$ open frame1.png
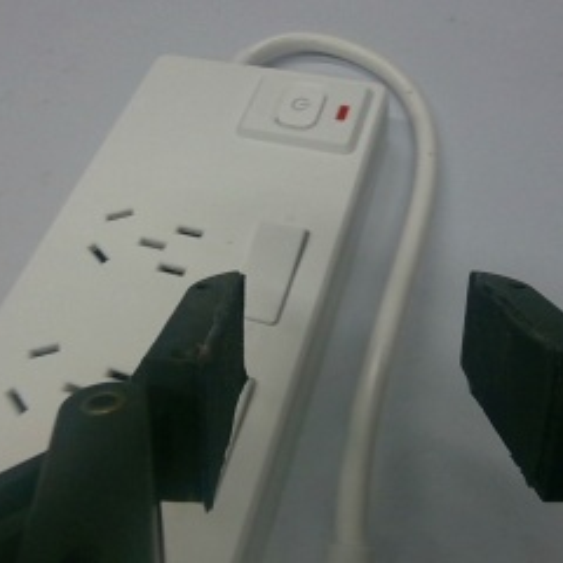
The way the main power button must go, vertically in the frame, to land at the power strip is down.
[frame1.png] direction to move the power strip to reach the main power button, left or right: right
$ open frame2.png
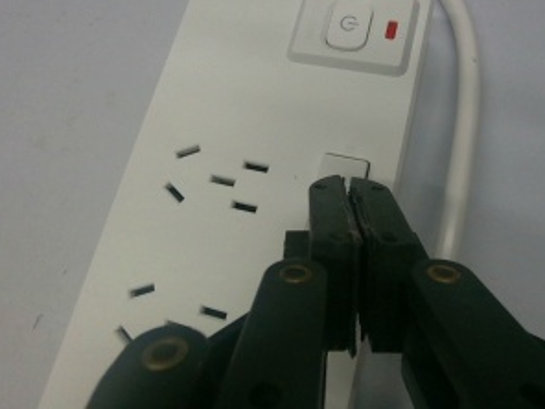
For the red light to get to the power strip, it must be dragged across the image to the left.
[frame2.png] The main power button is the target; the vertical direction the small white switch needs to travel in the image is up.
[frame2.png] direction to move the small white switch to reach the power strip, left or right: left
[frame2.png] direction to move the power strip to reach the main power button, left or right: right
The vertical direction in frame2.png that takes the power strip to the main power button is up.
